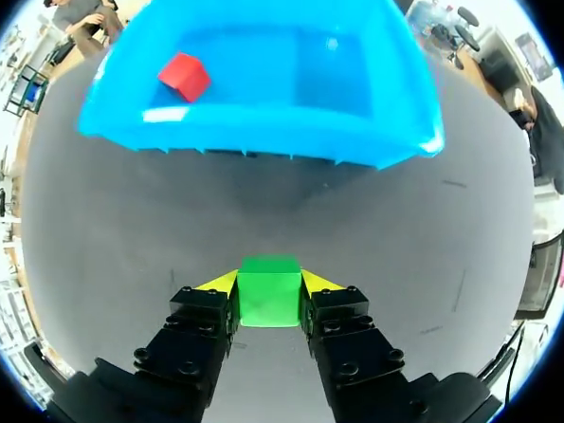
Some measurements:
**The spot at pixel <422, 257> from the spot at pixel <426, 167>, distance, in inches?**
It comes to 3.3 inches.

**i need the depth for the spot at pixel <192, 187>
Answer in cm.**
14.5 centimeters or so.

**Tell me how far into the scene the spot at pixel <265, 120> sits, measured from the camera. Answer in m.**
Its depth is about 0.076 meters.

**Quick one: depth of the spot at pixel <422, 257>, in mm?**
Around 148 millimeters.

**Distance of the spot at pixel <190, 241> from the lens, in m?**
0.145 meters from the camera.

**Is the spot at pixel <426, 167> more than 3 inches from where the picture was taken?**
Yep.

